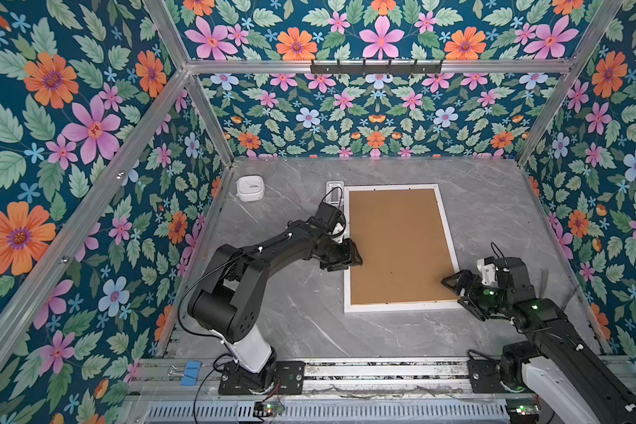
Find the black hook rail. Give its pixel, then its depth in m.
(415, 69), 0.935 m
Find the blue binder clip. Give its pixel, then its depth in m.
(189, 378), 0.756 m
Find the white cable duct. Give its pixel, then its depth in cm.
(336, 412), 71.0 cm
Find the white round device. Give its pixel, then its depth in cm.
(249, 188), 108.9 cm
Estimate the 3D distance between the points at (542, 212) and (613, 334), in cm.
42.0
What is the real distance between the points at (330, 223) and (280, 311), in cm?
30.7
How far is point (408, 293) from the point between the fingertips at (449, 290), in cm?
11.2
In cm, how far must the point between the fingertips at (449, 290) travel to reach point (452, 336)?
11.7
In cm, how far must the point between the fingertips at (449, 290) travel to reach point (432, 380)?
21.9
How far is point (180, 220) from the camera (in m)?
0.96
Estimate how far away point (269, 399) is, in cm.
72.1
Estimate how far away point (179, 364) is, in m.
0.78
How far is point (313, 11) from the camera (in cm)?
83.2
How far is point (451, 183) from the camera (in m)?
1.14
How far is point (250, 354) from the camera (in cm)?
57.1
